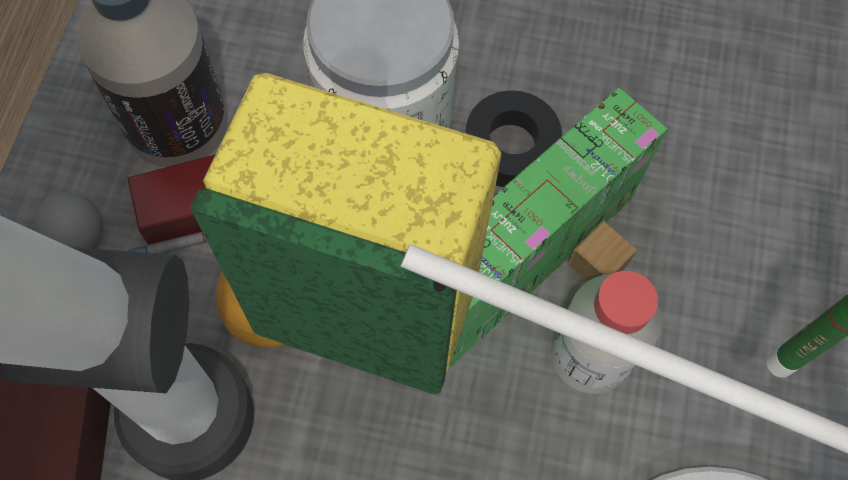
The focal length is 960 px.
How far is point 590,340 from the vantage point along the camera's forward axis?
7.85 inches

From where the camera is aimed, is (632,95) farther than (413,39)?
Yes

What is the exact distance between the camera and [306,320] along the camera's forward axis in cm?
26.7

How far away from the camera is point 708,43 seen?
666 millimetres

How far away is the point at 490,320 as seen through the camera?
0.557 meters

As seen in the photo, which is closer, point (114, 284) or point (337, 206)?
point (337, 206)

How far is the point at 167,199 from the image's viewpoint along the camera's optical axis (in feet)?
1.910

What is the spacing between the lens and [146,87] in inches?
20.94

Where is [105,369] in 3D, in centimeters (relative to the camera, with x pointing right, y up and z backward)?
(-12.0, -4.9, -36.1)

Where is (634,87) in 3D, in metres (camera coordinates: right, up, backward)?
(0.144, 0.104, -0.651)

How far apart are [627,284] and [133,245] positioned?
1.010 feet

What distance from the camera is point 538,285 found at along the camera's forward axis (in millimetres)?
593

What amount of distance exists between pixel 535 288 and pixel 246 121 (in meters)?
0.391

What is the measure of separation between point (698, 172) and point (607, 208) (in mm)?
91

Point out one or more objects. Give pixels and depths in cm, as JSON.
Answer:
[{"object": "cube", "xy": [601, 253], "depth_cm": 57.4}]

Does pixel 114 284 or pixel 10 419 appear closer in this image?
pixel 114 284

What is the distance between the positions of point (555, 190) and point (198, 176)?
0.223 metres

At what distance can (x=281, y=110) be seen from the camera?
0.734ft
